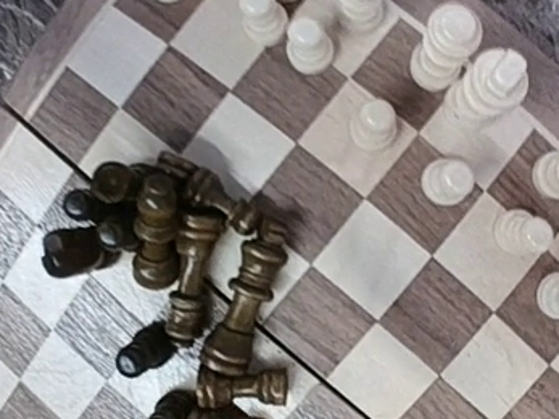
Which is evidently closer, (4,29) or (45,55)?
(45,55)

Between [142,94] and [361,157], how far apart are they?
0.274 ft

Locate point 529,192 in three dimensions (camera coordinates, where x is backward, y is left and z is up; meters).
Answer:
(-0.183, -0.088, 0.007)

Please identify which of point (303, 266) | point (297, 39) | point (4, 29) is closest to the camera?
point (297, 39)

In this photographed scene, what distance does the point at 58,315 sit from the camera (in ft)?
0.674

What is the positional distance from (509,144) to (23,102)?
0.187 meters

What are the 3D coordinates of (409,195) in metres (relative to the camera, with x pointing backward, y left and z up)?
(-0.188, -0.045, 0.005)

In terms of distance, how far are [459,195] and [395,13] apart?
72 millimetres

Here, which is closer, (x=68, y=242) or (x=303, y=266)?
(x=68, y=242)

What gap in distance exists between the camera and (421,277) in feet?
0.615

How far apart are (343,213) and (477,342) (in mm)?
66

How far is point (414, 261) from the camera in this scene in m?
0.188

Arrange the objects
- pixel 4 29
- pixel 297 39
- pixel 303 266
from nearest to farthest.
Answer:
pixel 297 39
pixel 303 266
pixel 4 29

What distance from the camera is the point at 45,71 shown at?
205 millimetres

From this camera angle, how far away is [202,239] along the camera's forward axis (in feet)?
0.594

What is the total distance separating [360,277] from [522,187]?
67mm

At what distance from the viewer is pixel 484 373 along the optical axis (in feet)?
0.604

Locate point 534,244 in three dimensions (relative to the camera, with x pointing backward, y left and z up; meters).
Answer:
(-0.157, -0.078, -0.009)

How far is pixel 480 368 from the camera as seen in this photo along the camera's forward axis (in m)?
0.184

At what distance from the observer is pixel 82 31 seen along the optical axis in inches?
7.99

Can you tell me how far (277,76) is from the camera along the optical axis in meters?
0.194

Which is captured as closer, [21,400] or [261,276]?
[261,276]

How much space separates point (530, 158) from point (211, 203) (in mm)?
113
